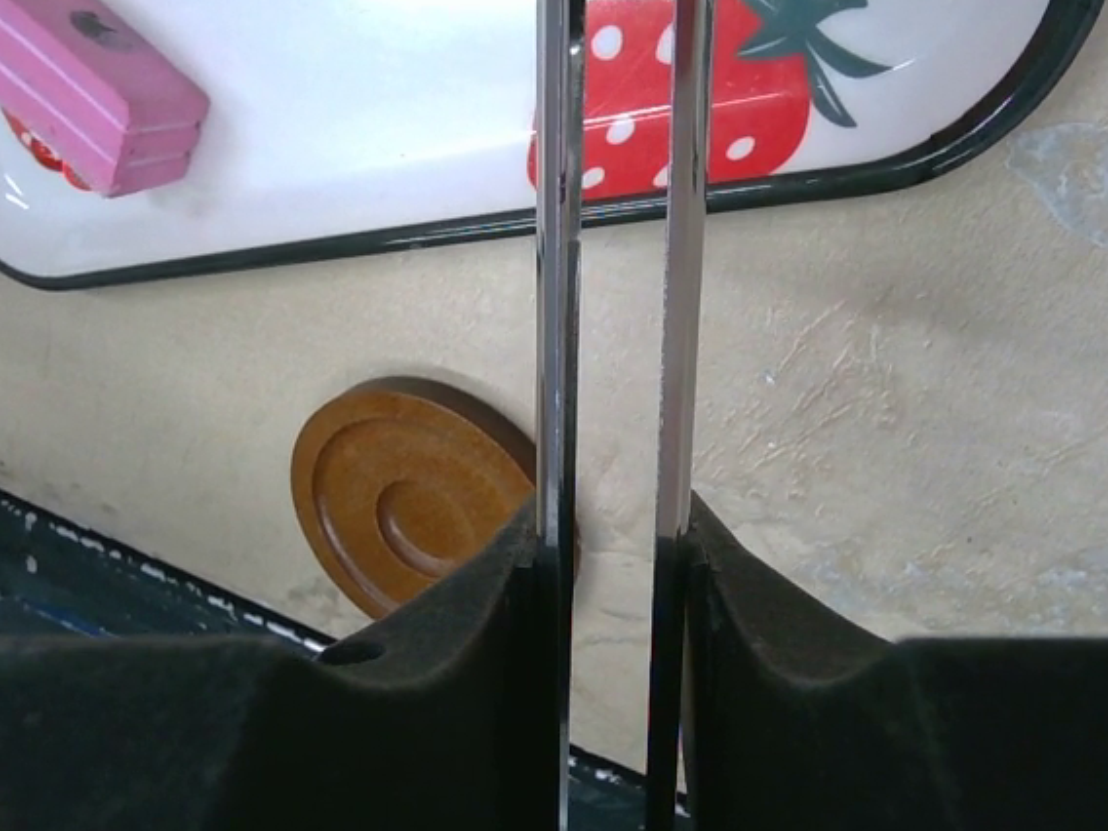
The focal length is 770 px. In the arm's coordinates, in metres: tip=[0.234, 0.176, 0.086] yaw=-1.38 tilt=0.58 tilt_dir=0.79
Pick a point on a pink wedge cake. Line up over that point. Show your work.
Pink wedge cake: at (69, 69)
Going straight down, the gripper lands at: (709, 372)
Gap right in the picture ~ -0.170 m
Gap up in the picture ~ 0.080 m
Picture right, in the arm's axes = (cos(yaw), sin(yaw)) = (cos(-1.38), sin(-1.38)) = (0.190, -0.982)
Picture up, in the arm's axes = (-sin(yaw), cos(yaw)) = (0.982, 0.190)
Move = gap right * picture right + gap up * picture up = -0.170 * (0.190, -0.982) + 0.080 * (0.982, 0.190) = (0.046, 0.182) m
Goal = tip + move = (0.234, 0.176) + (0.046, 0.182) = (0.280, 0.358) m
Length of the move = sqrt(0.046**2 + 0.182**2) = 0.188 m
Lined up to begin with (within 0.02 m)? 0.188 >= 0.02, so no
